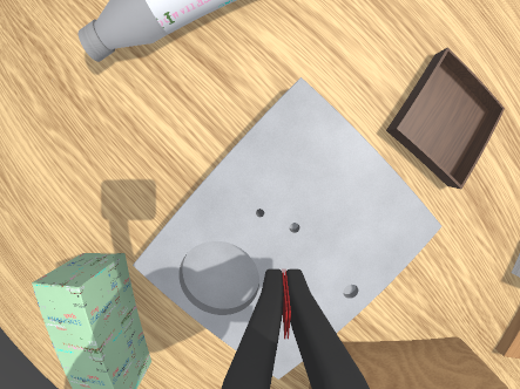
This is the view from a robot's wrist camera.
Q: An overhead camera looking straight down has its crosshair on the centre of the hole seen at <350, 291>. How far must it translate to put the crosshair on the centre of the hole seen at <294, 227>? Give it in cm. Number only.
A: 6.1
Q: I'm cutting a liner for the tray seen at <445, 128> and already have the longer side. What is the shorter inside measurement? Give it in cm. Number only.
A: 6.6
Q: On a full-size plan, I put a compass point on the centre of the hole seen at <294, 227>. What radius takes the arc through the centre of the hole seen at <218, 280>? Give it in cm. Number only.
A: 6.1
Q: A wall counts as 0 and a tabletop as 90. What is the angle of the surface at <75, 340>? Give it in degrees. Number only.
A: 90
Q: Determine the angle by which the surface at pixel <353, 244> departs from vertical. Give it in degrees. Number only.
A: 90
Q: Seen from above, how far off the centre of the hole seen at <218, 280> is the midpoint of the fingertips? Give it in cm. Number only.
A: 4.4
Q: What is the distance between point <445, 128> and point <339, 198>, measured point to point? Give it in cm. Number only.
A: 11.0
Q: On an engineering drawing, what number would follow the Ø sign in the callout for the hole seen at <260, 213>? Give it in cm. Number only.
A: 0.5
